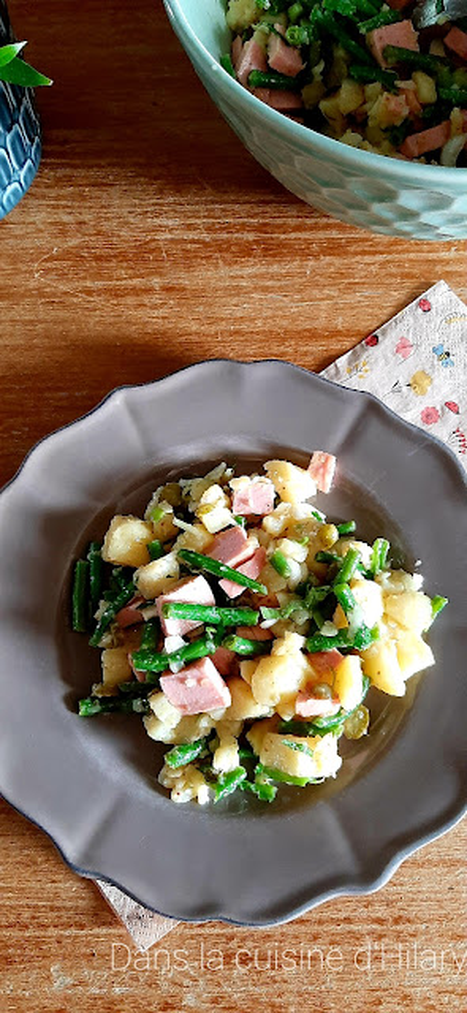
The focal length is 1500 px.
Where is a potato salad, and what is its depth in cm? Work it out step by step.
Pixel: (247, 629)
Endpoints: (73, 607), (431, 651)
Size in pixels = √((431 − 73)² + (651 − 607)²) = 361 px
Real size ≈ 16.4 cm
Distance = focal length × real size / size in pixels = 1500 × 16.4 / 361 = 68.1 cm
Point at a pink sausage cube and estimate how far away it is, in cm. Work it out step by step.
Pixel: (197, 689)
Endpoints: (160, 684), (228, 690)
Size in pixels = √((228 − 160)² + (690 − 684)²) = 68 px
Real size ≈ 3.0 cm
Distance = focal length × real size / size in pixels = 1500 × 3.0 / 68 = 66.2 cm
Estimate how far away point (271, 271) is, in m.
0.76
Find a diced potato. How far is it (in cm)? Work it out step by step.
Pixel: (299, 758)
Endpoints: (260, 749), (341, 760)
Size in pixels = √((341 − 260)² + (760 − 749)²) = 82 px
Real size ≈ 3.6 cm
Distance = focal length × real size / size in pixels = 1500 × 3.6 / 82 = 65.9 cm
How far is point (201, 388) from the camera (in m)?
0.72
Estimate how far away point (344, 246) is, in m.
0.77
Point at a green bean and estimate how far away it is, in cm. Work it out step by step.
Pixel: (211, 614)
Endpoints: (162, 608), (257, 619)
Size in pixels = √((257 − 162)² + (619 − 608)²) = 96 px
Real size ≈ 4.3 cm
Distance = focal length × real size / size in pixels = 1500 × 4.3 / 96 = 67.2 cm
